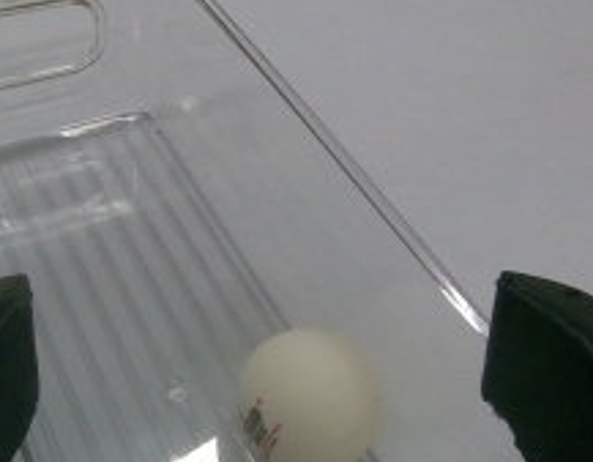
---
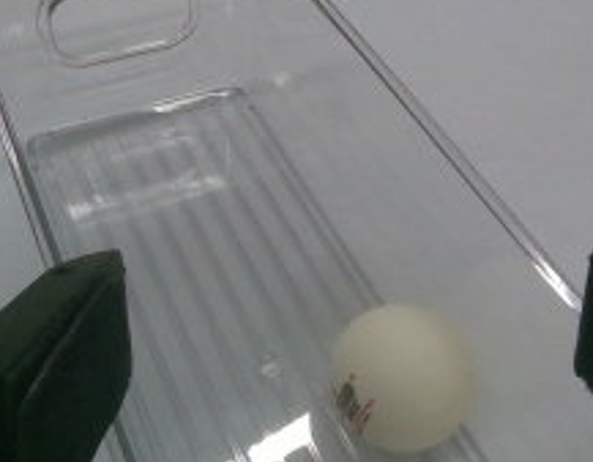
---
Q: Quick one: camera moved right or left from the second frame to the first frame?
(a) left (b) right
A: (b)
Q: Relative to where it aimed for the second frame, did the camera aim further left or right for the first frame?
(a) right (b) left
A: (a)
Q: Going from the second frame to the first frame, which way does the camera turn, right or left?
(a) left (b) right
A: (b)
